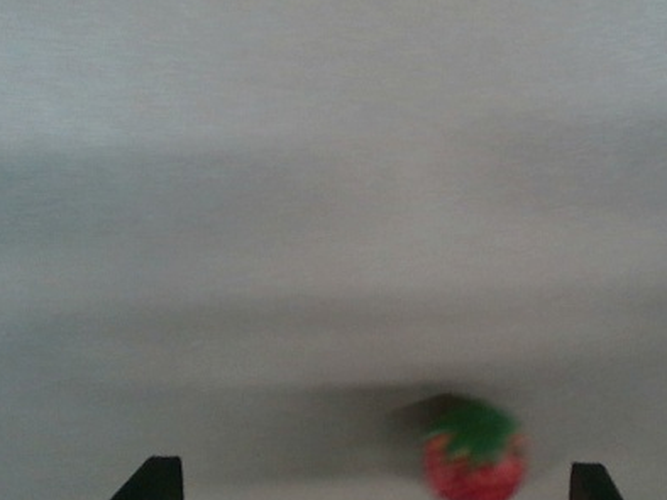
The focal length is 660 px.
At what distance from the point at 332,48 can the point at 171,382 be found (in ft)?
0.382

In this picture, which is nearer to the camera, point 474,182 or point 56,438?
point 474,182

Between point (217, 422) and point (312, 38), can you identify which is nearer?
point (312, 38)

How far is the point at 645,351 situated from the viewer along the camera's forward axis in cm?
19.5

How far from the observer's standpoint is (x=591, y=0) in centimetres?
17.8

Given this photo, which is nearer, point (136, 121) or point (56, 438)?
point (136, 121)

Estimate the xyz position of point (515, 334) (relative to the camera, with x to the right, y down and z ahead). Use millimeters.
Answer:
(57, 26, 200)

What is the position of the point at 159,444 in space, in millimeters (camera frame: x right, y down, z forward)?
(-56, 64, 224)

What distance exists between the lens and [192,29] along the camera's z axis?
19.7cm

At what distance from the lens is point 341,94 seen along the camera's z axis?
0.194 meters

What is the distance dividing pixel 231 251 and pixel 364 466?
0.082m

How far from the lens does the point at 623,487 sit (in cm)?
20.4

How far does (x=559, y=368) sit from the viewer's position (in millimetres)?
200

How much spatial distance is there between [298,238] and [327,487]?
84mm

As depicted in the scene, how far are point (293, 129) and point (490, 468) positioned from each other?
11.4 cm

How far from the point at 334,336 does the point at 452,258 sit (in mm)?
45

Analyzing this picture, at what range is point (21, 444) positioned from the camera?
0.231 metres

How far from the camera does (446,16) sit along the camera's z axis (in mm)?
185

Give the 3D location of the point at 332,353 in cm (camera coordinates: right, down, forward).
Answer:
(0.0, 3.3, 20.9)

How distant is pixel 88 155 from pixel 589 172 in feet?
0.495

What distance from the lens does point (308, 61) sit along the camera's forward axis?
19.3 centimetres
